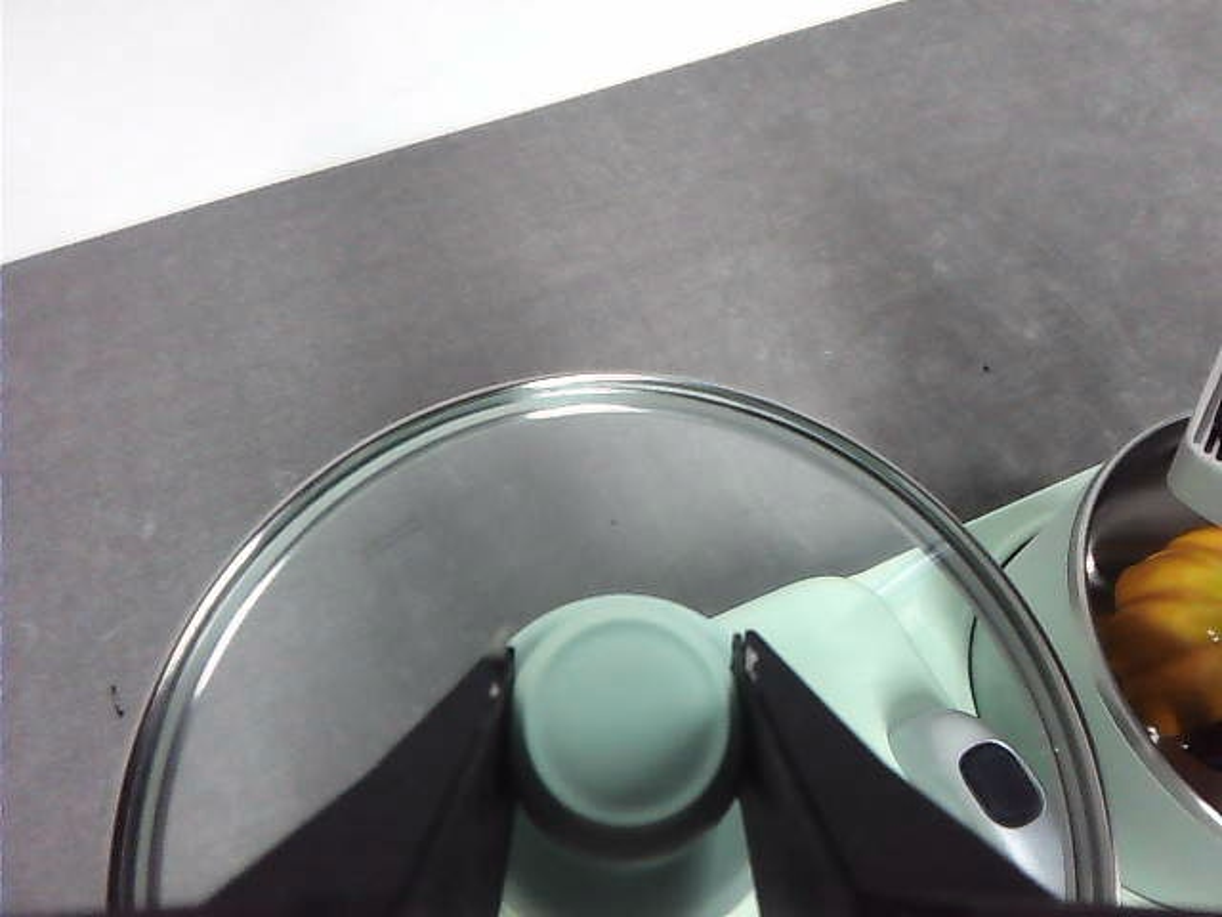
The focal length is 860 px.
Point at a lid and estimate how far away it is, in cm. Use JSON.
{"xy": [659, 501], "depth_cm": 41.7}
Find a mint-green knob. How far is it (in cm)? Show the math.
Location: (621, 682)
Endpoints: (624, 597), (624, 854)
Size in the image = 854 - 597 = 257 px
Real size ~ 3.0 cm
Distance = focal length * real size / size in the image = 860 * 3.0 / 257 = 10.0 cm
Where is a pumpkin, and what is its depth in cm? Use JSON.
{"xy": [1159, 639], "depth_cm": 29.0}
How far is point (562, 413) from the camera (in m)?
0.172
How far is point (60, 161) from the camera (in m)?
0.455
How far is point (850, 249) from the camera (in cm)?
51.1
